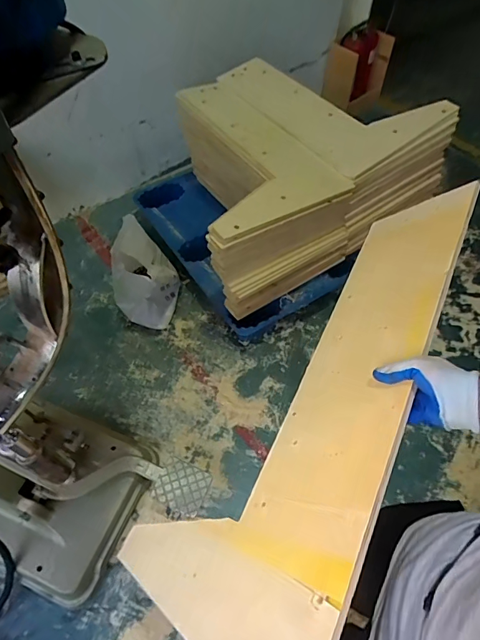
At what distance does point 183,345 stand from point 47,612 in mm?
968

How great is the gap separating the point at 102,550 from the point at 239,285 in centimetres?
94.3

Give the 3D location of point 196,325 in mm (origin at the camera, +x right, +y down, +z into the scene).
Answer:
(-188, 26, 1785)

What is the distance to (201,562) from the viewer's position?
24.55 inches

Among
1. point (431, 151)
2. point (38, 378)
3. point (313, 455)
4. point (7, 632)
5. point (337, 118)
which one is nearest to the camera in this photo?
point (38, 378)

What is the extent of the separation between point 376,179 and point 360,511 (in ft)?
4.563

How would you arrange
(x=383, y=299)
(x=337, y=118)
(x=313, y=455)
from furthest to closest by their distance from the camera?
(x=337, y=118)
(x=383, y=299)
(x=313, y=455)

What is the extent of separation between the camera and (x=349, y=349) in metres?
0.681

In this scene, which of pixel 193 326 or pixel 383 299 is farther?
pixel 193 326

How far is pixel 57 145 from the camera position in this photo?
1.897m

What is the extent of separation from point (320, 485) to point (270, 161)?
1183 mm

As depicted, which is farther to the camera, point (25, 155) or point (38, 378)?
point (25, 155)

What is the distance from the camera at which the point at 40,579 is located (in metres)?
1.183

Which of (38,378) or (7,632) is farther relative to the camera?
(7,632)

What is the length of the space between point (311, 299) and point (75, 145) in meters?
1.340

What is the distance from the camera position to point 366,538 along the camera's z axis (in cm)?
46.4

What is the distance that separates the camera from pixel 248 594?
525 mm

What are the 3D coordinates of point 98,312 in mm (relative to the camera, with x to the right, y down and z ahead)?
(-635, -35, 1840)

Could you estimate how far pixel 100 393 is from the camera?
1.626 metres

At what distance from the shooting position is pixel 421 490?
1.417 m

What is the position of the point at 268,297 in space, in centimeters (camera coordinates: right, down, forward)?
(11.1, -8.9, 160.4)

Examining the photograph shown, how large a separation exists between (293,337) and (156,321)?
0.595 m

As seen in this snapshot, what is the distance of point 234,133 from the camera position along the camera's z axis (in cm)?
151.0
